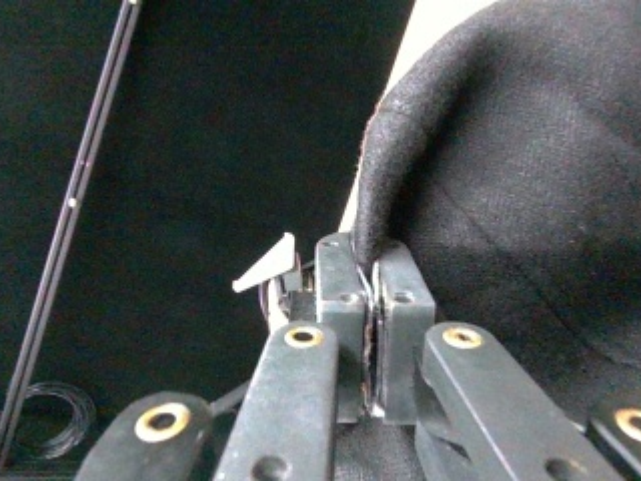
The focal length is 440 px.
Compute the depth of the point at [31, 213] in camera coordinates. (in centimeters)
110.3cm
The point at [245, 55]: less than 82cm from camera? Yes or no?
no
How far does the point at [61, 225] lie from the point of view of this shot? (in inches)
43.8in
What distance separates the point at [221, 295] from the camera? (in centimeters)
137.7cm
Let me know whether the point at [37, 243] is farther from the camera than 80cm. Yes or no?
yes
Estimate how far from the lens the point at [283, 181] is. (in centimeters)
135.4cm
